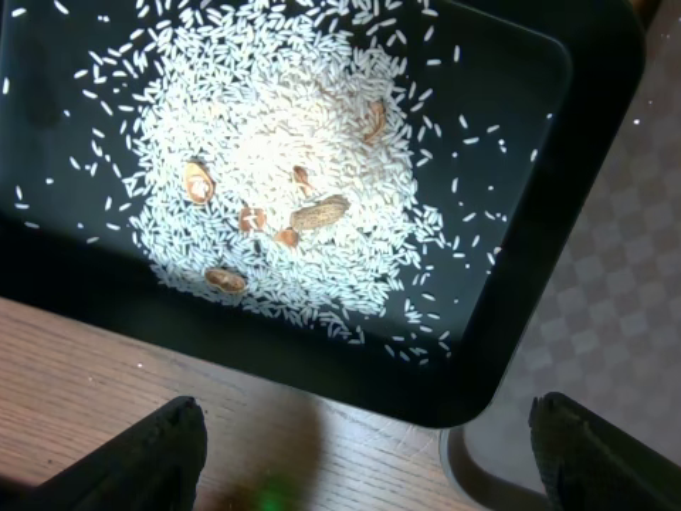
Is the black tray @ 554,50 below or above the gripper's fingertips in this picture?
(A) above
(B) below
(A) above
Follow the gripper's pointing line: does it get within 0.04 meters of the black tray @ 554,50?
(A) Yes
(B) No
(B) No
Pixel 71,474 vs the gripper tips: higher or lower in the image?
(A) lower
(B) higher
(A) lower
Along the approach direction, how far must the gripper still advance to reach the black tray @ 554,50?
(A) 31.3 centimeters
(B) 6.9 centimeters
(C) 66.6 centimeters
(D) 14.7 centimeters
(D) 14.7 centimeters
